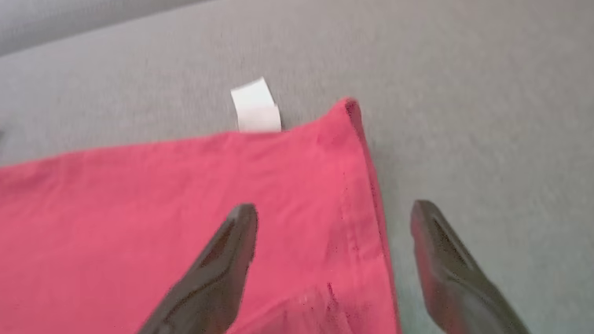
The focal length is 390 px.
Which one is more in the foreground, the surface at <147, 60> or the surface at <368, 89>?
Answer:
The surface at <368, 89>
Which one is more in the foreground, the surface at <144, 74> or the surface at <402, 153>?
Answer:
The surface at <402, 153>
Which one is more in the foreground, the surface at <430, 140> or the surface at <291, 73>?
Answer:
The surface at <430, 140>
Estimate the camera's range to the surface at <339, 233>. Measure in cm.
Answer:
19.1 centimeters
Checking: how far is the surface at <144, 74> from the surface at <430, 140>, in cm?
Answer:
22.8 centimeters
